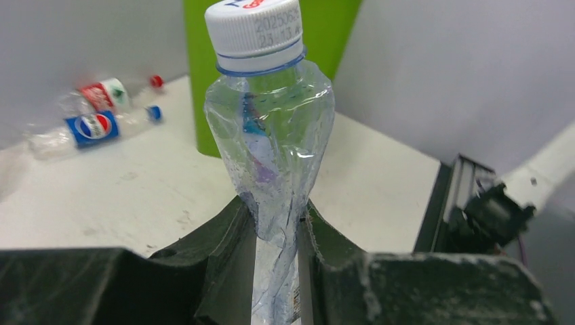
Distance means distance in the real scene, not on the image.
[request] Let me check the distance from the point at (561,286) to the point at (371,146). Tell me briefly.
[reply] About 17.3 inches, straight-line.
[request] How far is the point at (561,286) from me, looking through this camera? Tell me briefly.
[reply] Roughly 20.5 inches from the viewpoint.
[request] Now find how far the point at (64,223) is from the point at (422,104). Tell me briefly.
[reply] They're about 31.8 inches apart.
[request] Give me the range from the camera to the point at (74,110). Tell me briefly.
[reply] Looks like 22.2 inches.
